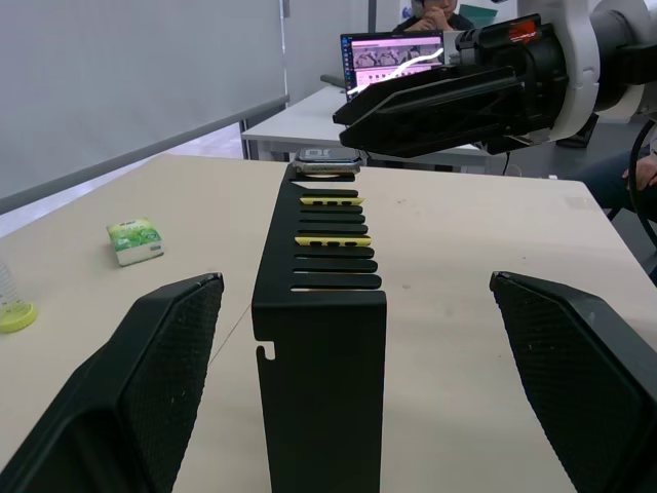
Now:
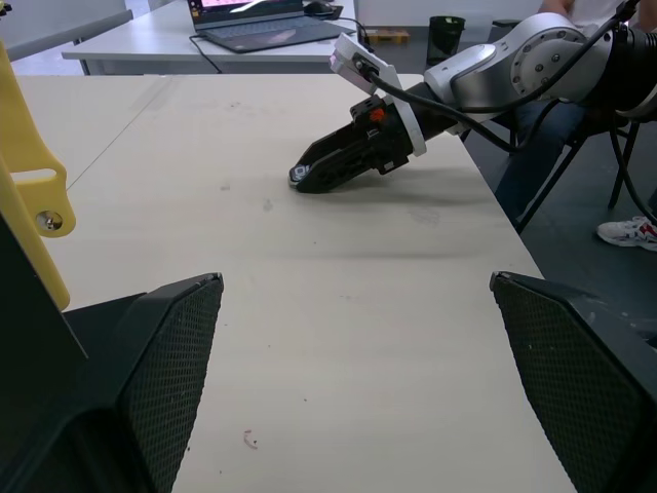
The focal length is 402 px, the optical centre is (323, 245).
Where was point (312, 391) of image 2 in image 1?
out of view
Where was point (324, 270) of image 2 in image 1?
[509, 381]
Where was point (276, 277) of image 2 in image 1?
[465, 381]
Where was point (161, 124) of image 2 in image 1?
hidden
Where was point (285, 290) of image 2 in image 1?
[475, 395]
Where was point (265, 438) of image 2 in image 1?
out of view
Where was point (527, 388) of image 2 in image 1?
on the gripper
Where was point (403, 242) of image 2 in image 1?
hidden
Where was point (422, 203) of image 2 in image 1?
hidden
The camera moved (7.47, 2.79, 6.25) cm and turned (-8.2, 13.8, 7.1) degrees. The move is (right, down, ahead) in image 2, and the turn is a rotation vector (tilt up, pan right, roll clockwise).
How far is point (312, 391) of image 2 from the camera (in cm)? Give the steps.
Match in image 1: out of view, so can't triangulate
Depth ≈ 21.0 cm
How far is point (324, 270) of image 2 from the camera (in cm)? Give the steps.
Match in image 1: (509, 381)
Lens distortion: small
With the camera's turn undone = (509, 381) rotated by (8.2, -13.8, -7.1) degrees = (408, 296)
Shift in x = 408 - 324 = 84 px
Pixels from centre = 408 - 323 = 85 px
Depth = (focal length * move right - pixels from centre * move ahead) / shift = (402 * 7.47 - 85 * 6.25) / 84 = (3002.94 - 531.25) / 84 = 2471.69 / 84 = 29.4 cm
